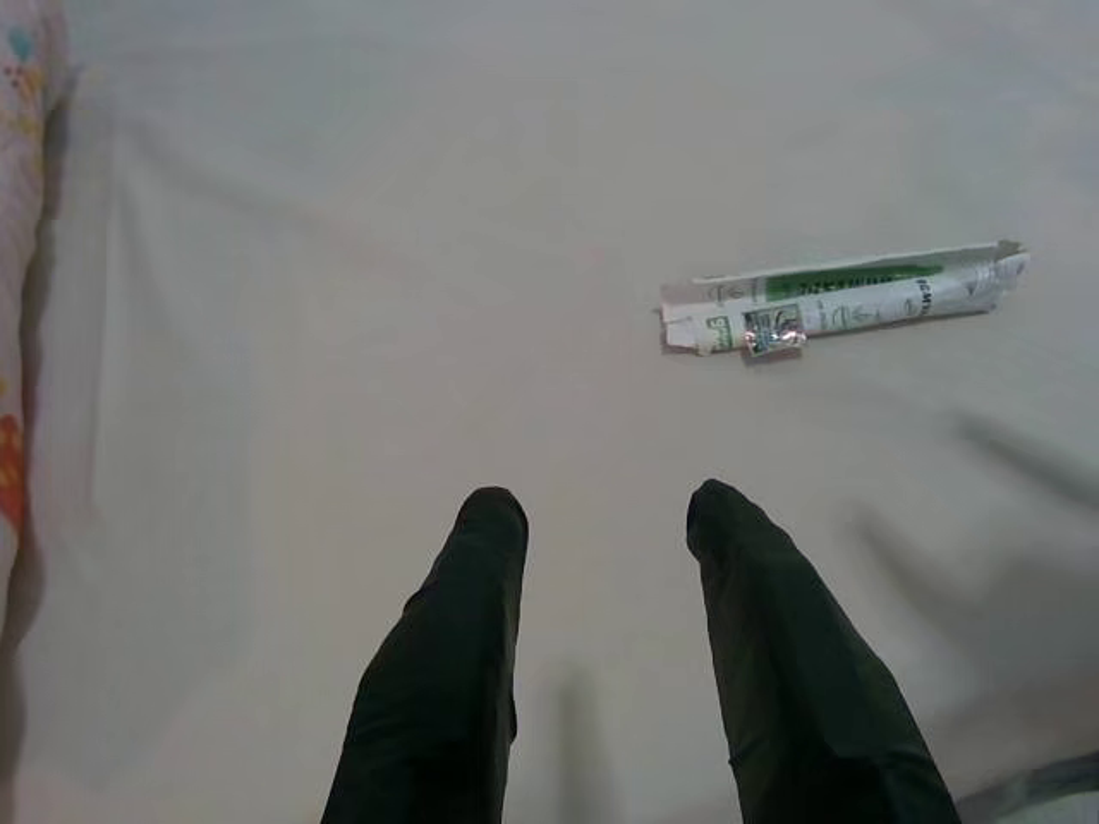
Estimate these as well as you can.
Q1. what is distance of the box @ (840, 296) to the camera
No need to be exact. Tell me briefly.
A1. Roughly 280 millimetres.

Q2. How long is the box @ (840, 296) in actual size? No need to be exact. Tell me briefly.
A2. 136 millimetres, roughly.

